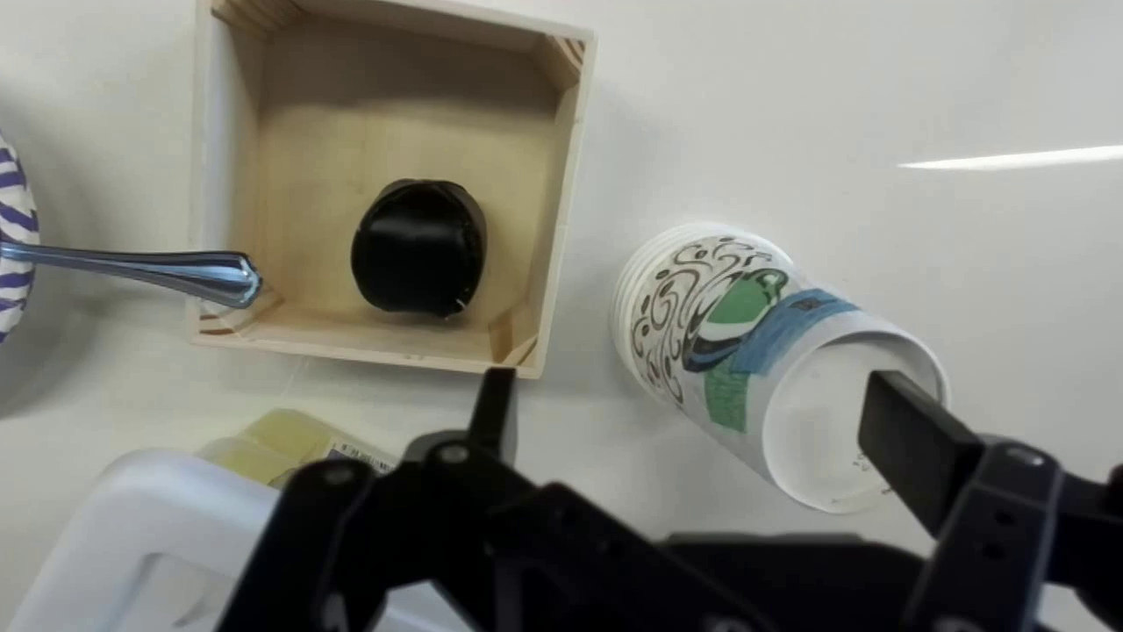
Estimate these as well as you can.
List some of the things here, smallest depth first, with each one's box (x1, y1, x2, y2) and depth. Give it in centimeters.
1. white plastic container: [7, 449, 469, 632]; 18.7 cm
2. metal utensil: [0, 241, 261, 308]; 22.1 cm
3. paper cup: [610, 224, 948, 513]; 22.3 cm
4. purple striped paper bowl: [0, 133, 39, 342]; 24.0 cm
5. black cylindrical object: [351, 180, 487, 318]; 25.0 cm
6. wooden box: [190, 0, 595, 377]; 27.5 cm
7. yellow sponge: [198, 409, 397, 488]; 27.8 cm

